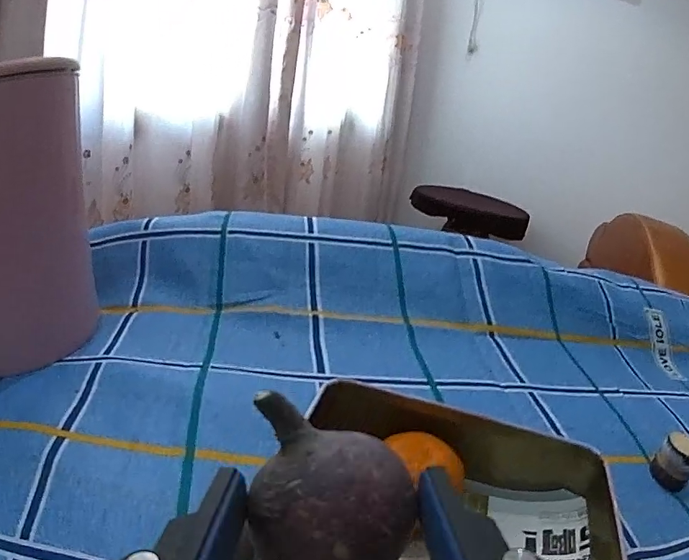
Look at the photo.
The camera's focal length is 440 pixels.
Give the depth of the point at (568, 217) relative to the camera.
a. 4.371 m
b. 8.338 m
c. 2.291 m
c. 2.291 m
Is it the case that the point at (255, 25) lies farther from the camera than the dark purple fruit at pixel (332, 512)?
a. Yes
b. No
a. Yes
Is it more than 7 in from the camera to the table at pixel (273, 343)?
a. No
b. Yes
b. Yes
